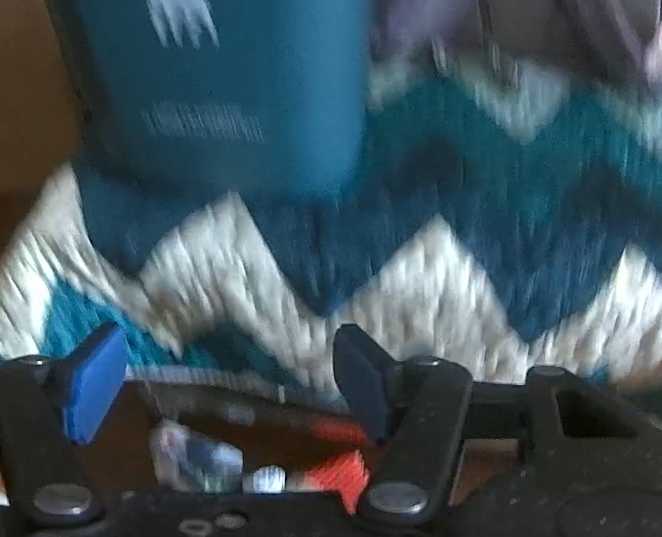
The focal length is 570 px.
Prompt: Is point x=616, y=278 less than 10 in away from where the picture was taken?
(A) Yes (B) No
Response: B

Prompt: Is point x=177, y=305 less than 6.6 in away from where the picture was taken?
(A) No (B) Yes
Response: A

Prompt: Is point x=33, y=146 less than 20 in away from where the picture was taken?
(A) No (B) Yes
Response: A

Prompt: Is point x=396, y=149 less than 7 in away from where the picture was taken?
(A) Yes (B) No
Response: B

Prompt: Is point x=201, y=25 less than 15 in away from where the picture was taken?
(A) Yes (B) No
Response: A

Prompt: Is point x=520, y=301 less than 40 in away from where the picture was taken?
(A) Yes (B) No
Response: A

